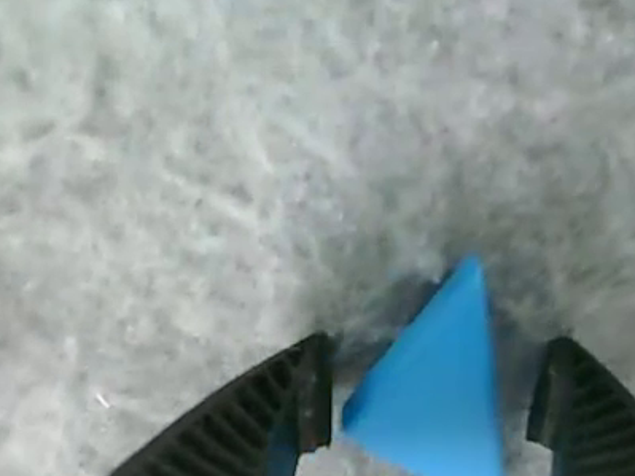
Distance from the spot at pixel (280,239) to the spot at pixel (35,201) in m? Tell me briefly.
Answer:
Just about 0.037 m.
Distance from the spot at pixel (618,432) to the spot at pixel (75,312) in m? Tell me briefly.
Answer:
Just about 0.085 m.
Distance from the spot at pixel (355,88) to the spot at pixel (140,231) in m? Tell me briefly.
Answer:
Just about 0.040 m.
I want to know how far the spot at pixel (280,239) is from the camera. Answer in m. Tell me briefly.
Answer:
Depth: 0.111 m.
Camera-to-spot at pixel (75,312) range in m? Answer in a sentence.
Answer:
I'd say 0.119 m.
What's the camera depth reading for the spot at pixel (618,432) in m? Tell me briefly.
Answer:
Looks like 0.096 m.
